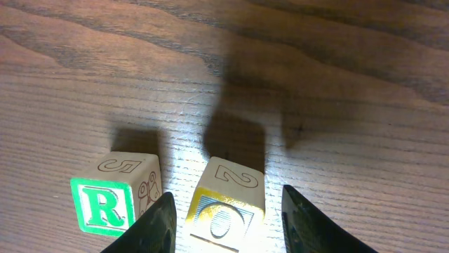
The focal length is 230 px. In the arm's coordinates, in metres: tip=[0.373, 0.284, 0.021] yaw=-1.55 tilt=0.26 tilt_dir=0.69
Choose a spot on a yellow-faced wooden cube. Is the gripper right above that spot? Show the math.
Yellow-faced wooden cube: at (226, 210)
Spot straight below the gripper: (221, 209)
Error right in the picture ≈ 0.003 m
Error up in the picture ≈ 0.000 m
Picture right, in the arm's axes = (cos(yaw), sin(yaw)) = (cos(-1.55), sin(-1.55)) = (0.021, -1.000)
Picture up, in the arm's axes = (-sin(yaw), cos(yaw)) = (1.000, 0.021)
Move = error right * picture right + error up * picture up = 0.003 * (0.021, -1.000) + 0.000 * (1.000, 0.021) = (0.000, -0.003) m
Goal = tip + move = (0.373, 0.284) + (0.000, -0.003) = (0.373, 0.281) m
Length of the move = sqrt(0.000^2 + (-0.003)^2) = 0.003 m
Lined up (within 0.02 m)? 0.003 < 0.02, so yes
